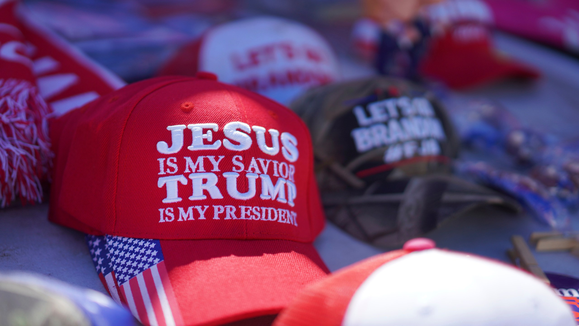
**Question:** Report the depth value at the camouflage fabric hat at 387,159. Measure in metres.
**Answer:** 0.704 m

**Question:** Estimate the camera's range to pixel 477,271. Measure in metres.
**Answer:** 0.488 m

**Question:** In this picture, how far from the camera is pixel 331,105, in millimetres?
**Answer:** 714 mm

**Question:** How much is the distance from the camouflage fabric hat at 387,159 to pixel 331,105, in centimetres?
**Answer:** 7.6 cm

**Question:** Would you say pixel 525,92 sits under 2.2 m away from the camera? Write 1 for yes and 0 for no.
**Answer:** 1

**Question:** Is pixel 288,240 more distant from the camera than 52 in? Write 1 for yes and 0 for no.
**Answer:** 0

